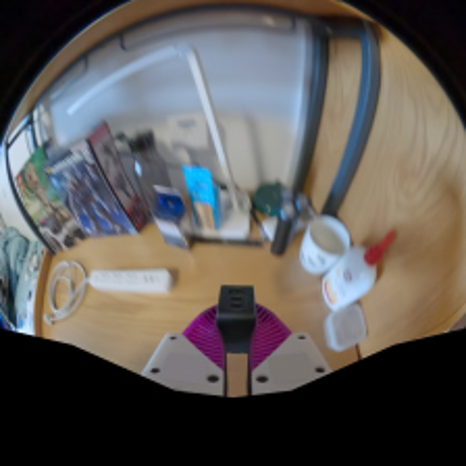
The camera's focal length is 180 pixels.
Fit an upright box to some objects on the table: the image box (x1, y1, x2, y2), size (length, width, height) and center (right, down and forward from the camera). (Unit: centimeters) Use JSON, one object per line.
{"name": "white glue bottle", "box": [322, 231, 395, 310], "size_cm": [6.8, 5.5, 17.4], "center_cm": [19.9, 8.6, 26.5]}
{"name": "black cylindrical object", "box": [270, 200, 297, 256], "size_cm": [3.5, 1.8, 15.6], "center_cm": [9.6, 0.5, 34.0]}
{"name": "white power strip", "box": [87, 268, 173, 293], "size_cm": [24.0, 5.0, 2.8], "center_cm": [-24.2, 11.1, 35.1]}

